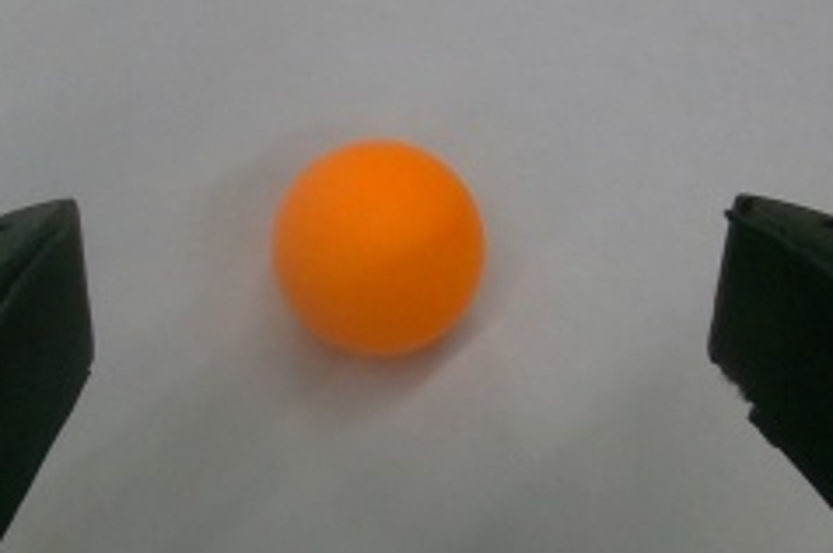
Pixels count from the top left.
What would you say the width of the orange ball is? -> Roughly 1.4 inches
